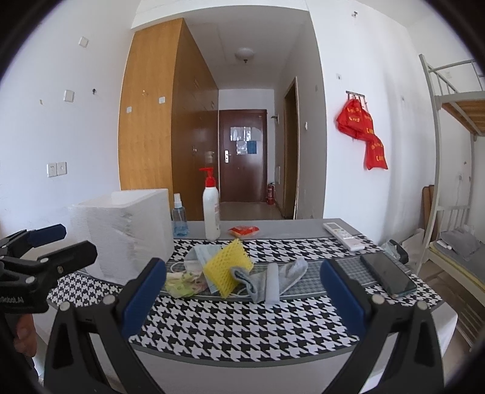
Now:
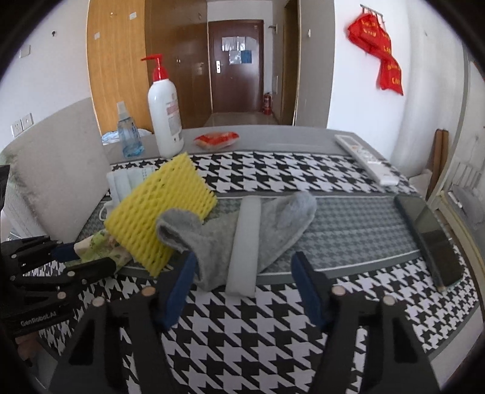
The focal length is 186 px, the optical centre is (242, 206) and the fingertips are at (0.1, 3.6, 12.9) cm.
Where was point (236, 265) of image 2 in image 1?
[269, 292]
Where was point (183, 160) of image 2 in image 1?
[237, 242]
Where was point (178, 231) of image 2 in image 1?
[243, 274]
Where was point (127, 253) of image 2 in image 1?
[205, 288]
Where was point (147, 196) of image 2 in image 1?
[223, 258]
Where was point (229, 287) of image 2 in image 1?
[267, 300]
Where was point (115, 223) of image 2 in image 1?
[210, 268]
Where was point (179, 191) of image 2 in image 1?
[237, 258]
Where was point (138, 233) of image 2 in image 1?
[220, 275]
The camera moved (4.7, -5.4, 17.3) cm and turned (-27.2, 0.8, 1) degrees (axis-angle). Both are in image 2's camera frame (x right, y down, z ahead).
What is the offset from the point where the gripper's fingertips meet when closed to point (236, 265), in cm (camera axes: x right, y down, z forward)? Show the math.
In image 1: (269, 292)
Lens distortion: too large to triangulate
Depth by eye ≈ 14.6 cm
Right of the camera ≈ -0.6 cm
Down from the camera ≈ 4.8 cm
Offset = (right, down, depth) − fingertips = (-0.6, 4.8, 14.6) − (0.1, 3.6, 12.9) = (-0.7, 1.2, 1.7) cm
Between the fingers? maybe
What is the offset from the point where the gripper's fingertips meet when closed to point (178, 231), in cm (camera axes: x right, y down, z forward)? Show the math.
In image 1: (243, 274)
Lens distortion: small
Corrected for the turn = (243, 274) rotated by (27.2, -0.8, -1) degrees = (241, 183)
Parallax in x = 241 − 178 = 63 px
Pixels from centre = 241 − 242 = -1 px
Depth = (focal length × move right − pixels from centre × move ahead) ÷ parallax = (186 × 4.7 − (-1) × 17.3) ÷ 63 = (874.2 − (-17.3)) ÷ 63 = 891.5 ÷ 63 = 14.2 cm
Right of the camera ≈ -5.1 cm
Down from the camera ≈ 2.0 cm
Offset = (right, down, depth) − fingertips = (-5.1, 2.0, 14.2) − (0.1, 3.6, 12.9) = (-5.2, -1.6, 1.3) cm
Between the fingers? no
